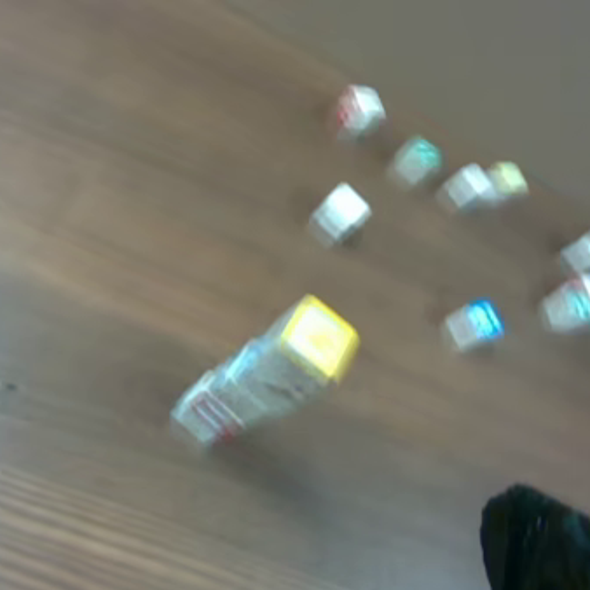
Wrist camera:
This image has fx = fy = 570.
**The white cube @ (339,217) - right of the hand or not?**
yes

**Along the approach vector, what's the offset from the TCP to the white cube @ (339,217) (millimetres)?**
401 millimetres along the approach axis.

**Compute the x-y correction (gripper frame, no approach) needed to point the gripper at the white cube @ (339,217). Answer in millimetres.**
Move 96 millimetres right and 66 millimetres down.

